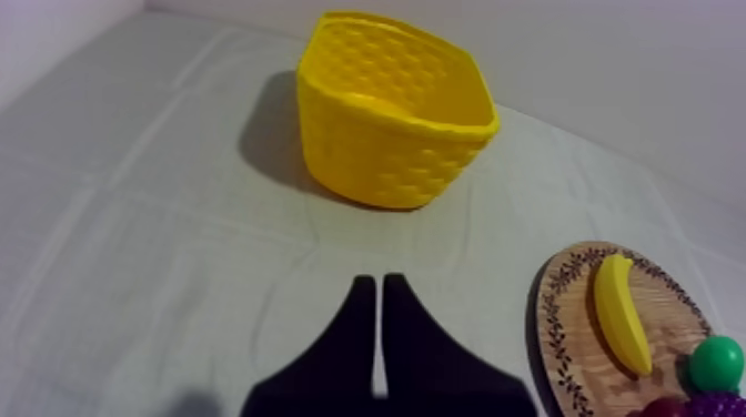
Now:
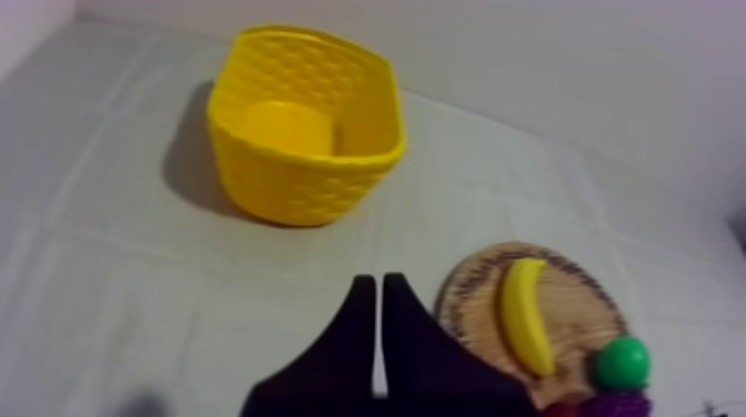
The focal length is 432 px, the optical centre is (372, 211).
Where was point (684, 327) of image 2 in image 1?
out of view
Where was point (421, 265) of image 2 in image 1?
[512, 258]
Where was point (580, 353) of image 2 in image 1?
[671, 355]
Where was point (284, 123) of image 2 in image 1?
hidden
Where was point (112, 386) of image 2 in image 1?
[163, 360]
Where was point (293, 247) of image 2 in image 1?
[379, 231]
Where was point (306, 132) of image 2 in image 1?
hidden
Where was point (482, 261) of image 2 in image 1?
[572, 256]
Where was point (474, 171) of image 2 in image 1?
[554, 175]
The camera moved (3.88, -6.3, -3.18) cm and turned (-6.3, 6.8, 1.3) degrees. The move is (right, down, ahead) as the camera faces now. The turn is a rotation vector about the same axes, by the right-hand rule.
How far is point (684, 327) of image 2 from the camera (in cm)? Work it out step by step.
Match in image 1: out of view, so can't triangulate
Depth: about 57.5 cm
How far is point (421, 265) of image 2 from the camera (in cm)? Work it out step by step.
Match in image 1: (512, 258)
Lens distortion: small
Corrected for the turn = (512, 258) rotated by (6.3, -6.8, -1.3) degrees = (457, 207)
Disparity in y = 207 - 265 = -58 px
Pixels from centre = 207 - 211 = -4 px
Depth = (focal length * move down - pixels from centre * move ahead) / disparity = (432 * (-6.3) - (-4) * (-3.18)) / (-58) = (-2721.6 - 12.72) / (-58) = -2734.32 / (-58) = 47.1 cm
